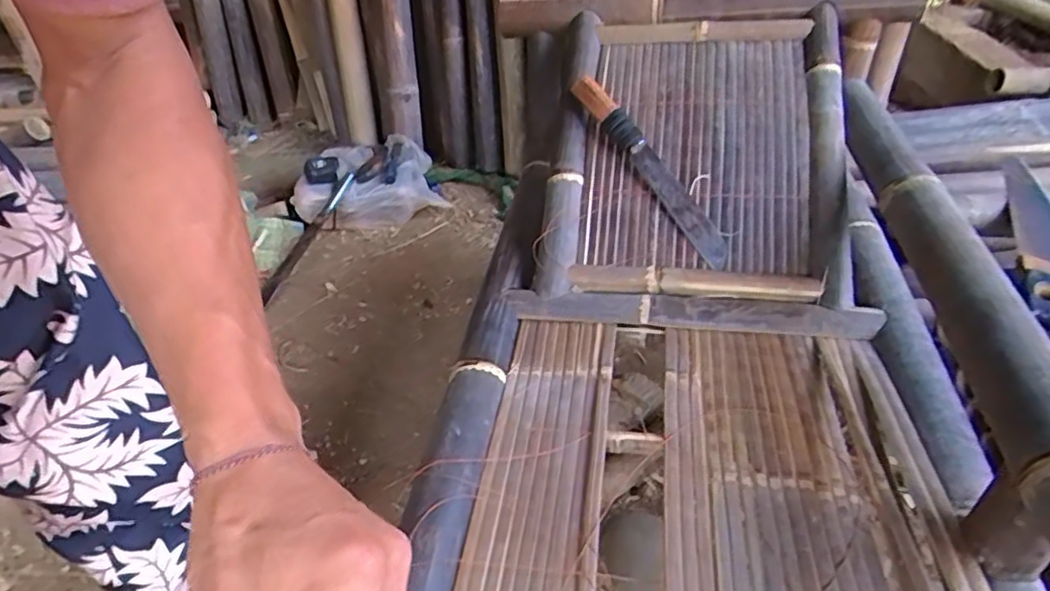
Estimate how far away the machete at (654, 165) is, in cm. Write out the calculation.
Opposite edges: (580, 78), (725, 263)
Real size ≈ 34.0 cm
Size in the image = √((725 − 580)² + (263 − 78)²) = 235 px
Focal length ≈ 630 px
Distance from the camera = focal length × real size ÷ size in the image = 630 × 34.0 ÷ 235 = 91.1 cm
